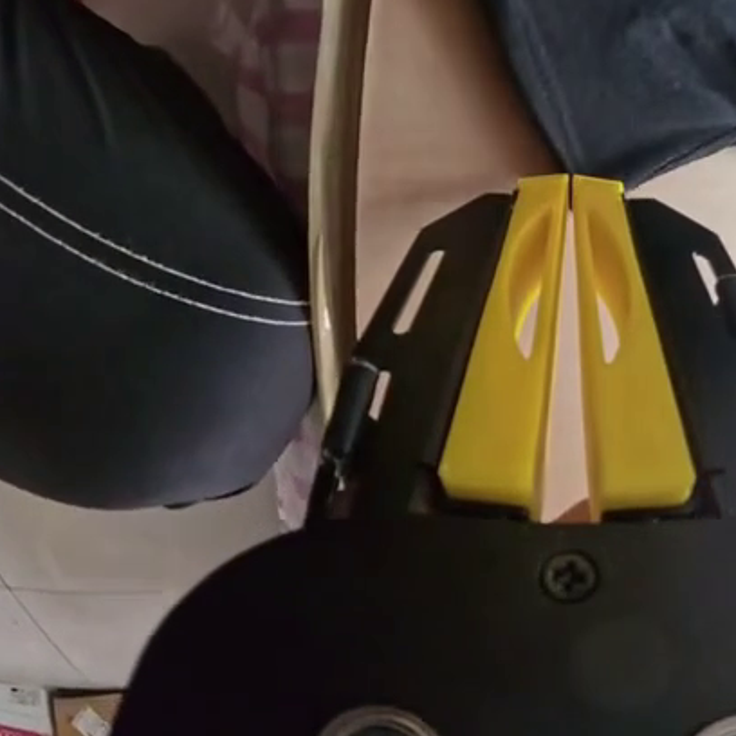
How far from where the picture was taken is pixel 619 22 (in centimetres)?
23.6

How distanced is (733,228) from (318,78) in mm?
374

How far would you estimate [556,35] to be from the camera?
235mm

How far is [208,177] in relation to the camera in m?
0.264

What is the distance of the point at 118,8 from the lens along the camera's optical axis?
2.816 feet

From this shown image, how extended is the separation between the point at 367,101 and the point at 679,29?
0.226 m

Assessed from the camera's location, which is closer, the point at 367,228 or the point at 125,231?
the point at 125,231

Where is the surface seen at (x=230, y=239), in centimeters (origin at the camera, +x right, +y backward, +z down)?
(-7.2, -26.0, -6.0)

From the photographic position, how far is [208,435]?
0.274m

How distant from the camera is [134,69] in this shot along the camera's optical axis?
0.854ft

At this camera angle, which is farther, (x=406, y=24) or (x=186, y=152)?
(x=186, y=152)

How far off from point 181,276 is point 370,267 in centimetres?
10.3

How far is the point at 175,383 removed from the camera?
0.250 m

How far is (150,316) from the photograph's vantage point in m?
0.233

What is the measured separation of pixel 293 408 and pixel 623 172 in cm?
25.7

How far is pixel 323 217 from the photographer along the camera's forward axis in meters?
0.272

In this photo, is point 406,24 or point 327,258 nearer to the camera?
point 406,24

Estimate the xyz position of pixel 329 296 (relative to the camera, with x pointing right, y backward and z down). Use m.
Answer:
(-0.022, -0.293, -0.039)

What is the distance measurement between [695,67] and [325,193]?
27.1cm

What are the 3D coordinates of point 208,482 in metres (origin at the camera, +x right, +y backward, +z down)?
(-0.092, -0.298, 0.067)

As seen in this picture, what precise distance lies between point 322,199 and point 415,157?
0.183 feet
